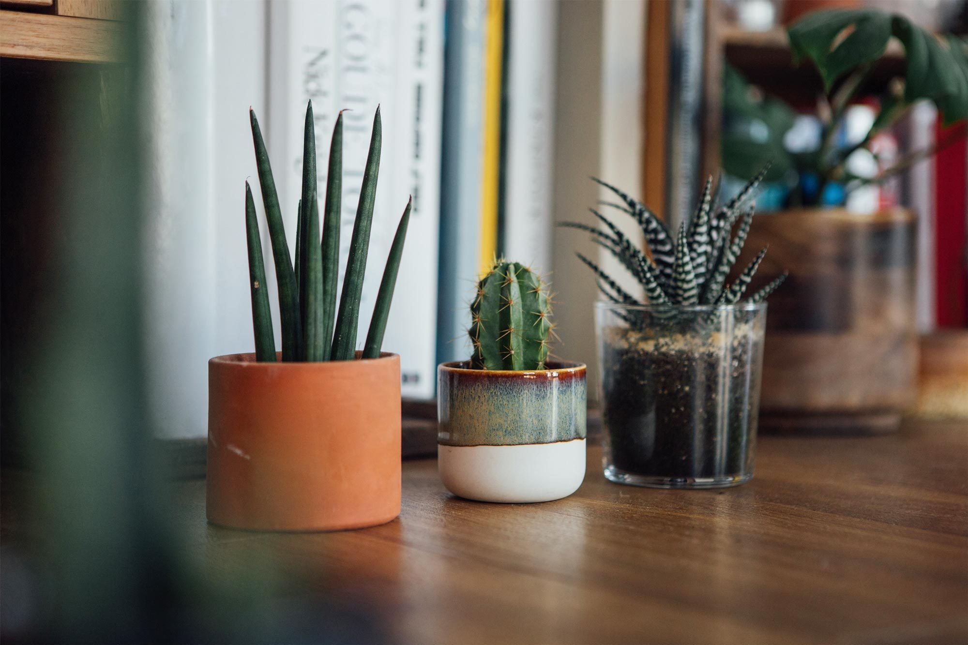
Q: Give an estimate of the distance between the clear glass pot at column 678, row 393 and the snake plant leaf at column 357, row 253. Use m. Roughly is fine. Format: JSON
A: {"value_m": 0.18}
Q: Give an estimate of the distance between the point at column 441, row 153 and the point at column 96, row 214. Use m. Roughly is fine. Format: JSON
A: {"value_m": 0.19}
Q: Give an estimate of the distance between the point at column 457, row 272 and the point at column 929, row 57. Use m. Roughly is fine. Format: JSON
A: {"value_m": 0.28}
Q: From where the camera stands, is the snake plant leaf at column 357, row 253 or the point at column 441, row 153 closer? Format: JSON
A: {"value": "snake plant leaf at column 357, row 253"}
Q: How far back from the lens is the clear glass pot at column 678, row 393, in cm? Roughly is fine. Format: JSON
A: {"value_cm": 71}
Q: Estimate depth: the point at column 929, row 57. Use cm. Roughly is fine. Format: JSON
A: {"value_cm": 80}
